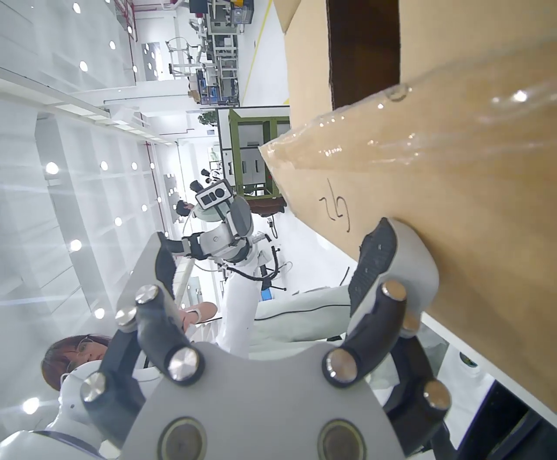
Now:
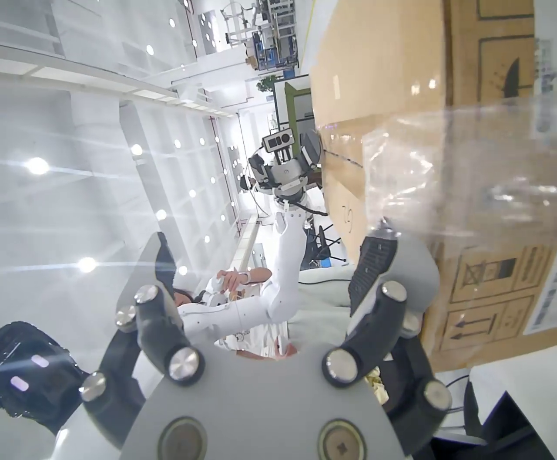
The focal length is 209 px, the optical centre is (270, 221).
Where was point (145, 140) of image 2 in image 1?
[63, 158]
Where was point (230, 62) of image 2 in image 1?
[171, 92]
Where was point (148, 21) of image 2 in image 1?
[85, 38]
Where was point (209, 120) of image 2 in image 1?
[144, 145]
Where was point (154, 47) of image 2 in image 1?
[89, 64]
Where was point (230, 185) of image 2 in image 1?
[164, 214]
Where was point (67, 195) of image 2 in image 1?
out of view
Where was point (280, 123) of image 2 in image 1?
[223, 150]
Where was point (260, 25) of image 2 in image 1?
[205, 63]
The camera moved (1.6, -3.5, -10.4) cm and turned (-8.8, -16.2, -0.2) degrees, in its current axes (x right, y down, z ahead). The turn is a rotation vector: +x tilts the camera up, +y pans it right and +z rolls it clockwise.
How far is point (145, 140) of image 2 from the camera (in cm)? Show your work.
In image 1: (63, 158)
Lens distortion: too large to triangulate
Depth by eye ≈ 492.2 cm
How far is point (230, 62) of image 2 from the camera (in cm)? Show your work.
In image 1: (171, 92)
Lens distortion: too large to triangulate
Depth by eye ≈ 594.0 cm
